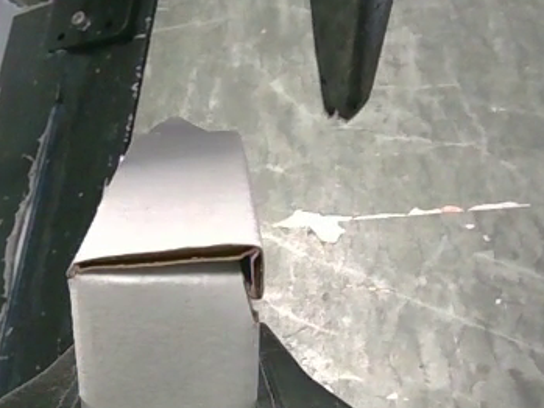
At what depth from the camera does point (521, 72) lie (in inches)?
12.94

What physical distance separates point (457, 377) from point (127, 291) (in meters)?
0.222

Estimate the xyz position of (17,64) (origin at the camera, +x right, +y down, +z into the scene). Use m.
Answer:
(-0.183, -0.100, 0.479)

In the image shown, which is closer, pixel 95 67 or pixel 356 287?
pixel 356 287

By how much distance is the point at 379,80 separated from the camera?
0.357m

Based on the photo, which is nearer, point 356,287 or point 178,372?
point 178,372

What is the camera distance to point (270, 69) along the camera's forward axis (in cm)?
38.9

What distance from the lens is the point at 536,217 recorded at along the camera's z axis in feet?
0.972

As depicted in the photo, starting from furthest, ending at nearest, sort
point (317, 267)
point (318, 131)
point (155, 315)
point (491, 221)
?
point (318, 131)
point (317, 267)
point (491, 221)
point (155, 315)

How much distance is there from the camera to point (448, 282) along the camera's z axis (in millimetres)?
298

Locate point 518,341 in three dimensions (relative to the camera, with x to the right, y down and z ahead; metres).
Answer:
(0.098, 0.056, 0.277)

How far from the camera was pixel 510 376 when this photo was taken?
27.2cm

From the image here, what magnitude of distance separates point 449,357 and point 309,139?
0.439ft

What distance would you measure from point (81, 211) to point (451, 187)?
21.2cm

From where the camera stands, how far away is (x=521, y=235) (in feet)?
0.969

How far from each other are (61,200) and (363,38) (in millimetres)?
313

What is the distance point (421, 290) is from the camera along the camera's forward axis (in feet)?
0.986

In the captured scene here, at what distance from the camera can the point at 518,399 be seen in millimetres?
268

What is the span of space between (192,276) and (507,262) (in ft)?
0.761

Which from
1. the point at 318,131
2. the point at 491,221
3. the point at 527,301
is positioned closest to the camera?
the point at 527,301

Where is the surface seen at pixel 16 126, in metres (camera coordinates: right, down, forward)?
(-0.174, -0.052, 0.449)

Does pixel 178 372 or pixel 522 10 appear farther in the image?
pixel 522 10

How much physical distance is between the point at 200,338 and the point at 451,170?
0.818ft
